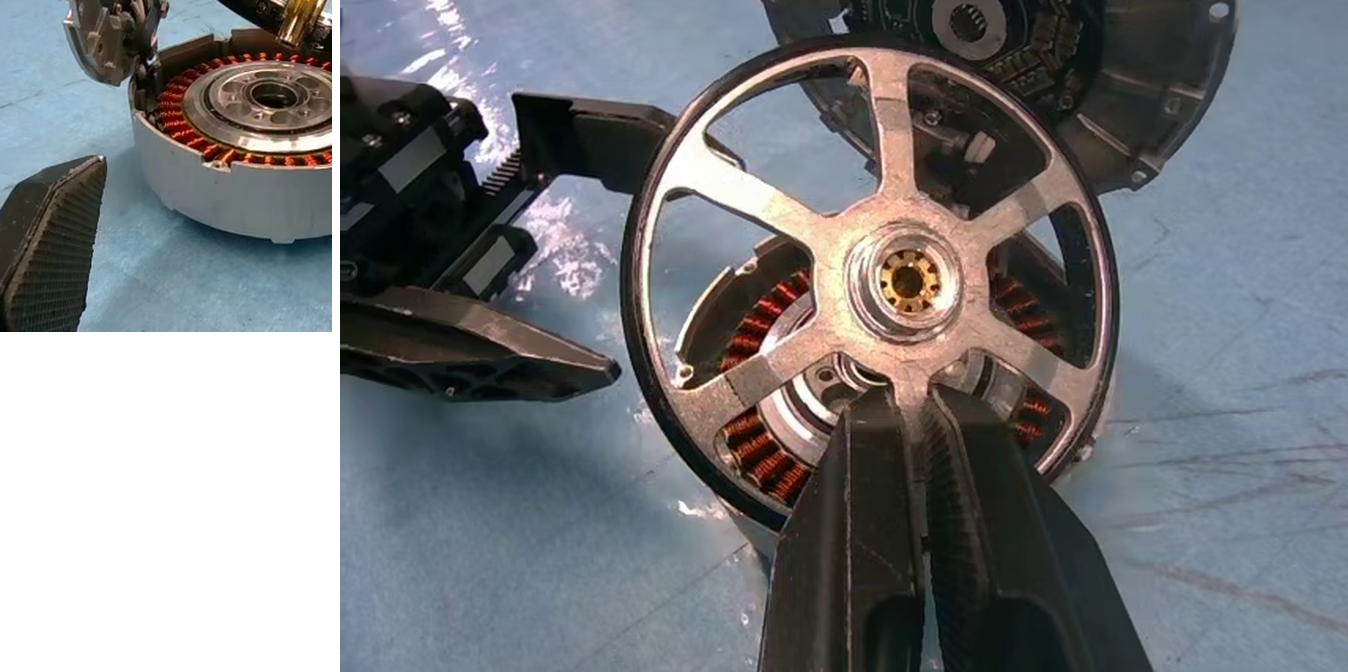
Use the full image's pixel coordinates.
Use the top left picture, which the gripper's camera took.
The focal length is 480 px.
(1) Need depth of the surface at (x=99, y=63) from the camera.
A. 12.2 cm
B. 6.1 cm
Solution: A
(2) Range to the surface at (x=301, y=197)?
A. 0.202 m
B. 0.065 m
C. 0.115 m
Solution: C
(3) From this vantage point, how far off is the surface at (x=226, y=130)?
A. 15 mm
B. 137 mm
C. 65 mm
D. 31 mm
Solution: B
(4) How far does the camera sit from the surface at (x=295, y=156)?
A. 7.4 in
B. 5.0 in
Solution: B
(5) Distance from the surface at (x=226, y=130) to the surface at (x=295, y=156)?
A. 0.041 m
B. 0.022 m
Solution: B
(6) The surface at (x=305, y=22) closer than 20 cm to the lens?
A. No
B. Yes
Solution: B
